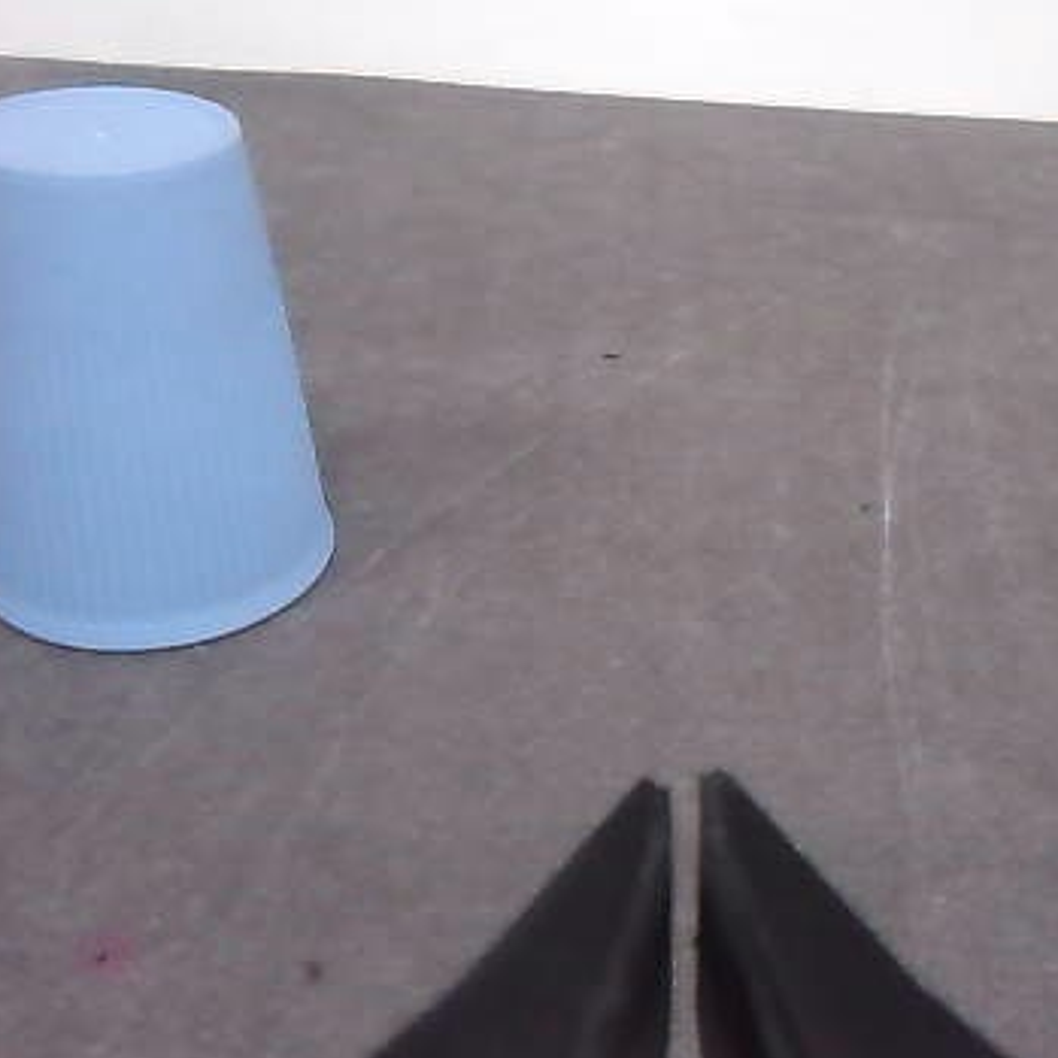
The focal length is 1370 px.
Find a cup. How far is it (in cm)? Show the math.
Position in the image: (153, 513)
Edge pixels: (121, 87), (161, 646)
Apparent size = √((161 − 121)² + (646 − 87)²) = 560 px
Physical size ≈ 12.5 cm
Distance from the camera = focal length × physical size ÷ apparent size = 1370 × 12.5 ÷ 560 = 30.6 cm
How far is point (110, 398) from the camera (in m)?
0.288
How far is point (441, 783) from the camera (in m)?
0.286
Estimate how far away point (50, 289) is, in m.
0.277
